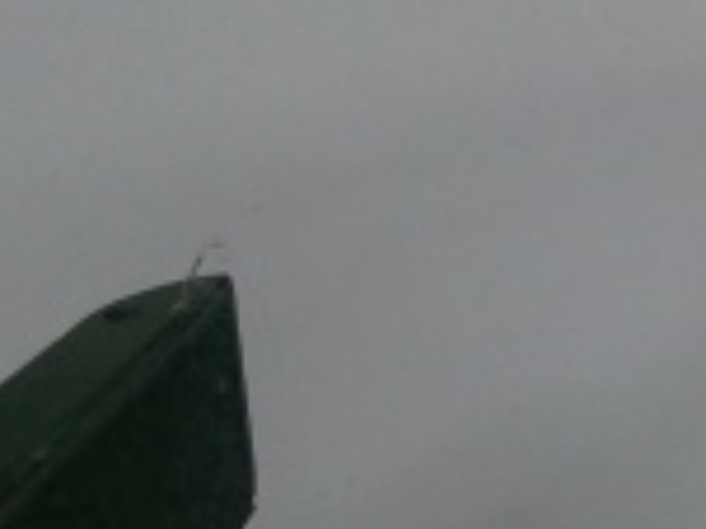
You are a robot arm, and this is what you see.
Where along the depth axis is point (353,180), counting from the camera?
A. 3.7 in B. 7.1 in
B.
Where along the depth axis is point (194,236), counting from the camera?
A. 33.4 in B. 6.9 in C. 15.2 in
B.
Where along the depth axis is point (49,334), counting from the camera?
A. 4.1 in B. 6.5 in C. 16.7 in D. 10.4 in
B.
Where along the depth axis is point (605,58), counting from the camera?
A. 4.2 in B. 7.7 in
B.
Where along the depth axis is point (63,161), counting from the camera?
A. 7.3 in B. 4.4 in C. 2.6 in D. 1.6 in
A.
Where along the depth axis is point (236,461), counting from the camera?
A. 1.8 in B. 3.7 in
B.
